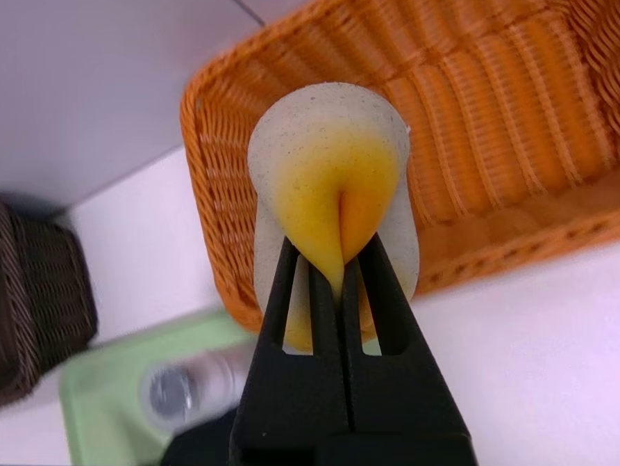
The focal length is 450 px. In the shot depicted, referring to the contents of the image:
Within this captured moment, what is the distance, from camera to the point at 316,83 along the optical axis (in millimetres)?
353

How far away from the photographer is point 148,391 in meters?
0.248

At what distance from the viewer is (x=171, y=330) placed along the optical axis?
0.431m

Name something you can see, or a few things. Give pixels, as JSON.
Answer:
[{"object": "soft cream-and-yellow bun", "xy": [334, 167]}]

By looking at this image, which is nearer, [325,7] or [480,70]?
[325,7]

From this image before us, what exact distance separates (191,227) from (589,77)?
339 mm

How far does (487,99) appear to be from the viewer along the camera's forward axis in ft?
1.052

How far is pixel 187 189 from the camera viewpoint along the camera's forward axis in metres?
0.440

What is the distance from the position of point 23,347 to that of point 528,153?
0.434 meters

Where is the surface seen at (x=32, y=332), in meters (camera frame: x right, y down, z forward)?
(-0.247, 0.089, 0.386)

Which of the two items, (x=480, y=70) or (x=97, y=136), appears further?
(x=97, y=136)

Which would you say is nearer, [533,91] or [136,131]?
[533,91]

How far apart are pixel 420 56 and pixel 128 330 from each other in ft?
1.230

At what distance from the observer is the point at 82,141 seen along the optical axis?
380 mm

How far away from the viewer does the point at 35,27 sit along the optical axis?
9.84 inches

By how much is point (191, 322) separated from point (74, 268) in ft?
0.521

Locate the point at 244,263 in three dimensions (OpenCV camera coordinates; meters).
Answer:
(-0.047, 0.022, 0.323)

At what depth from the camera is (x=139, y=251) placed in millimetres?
460
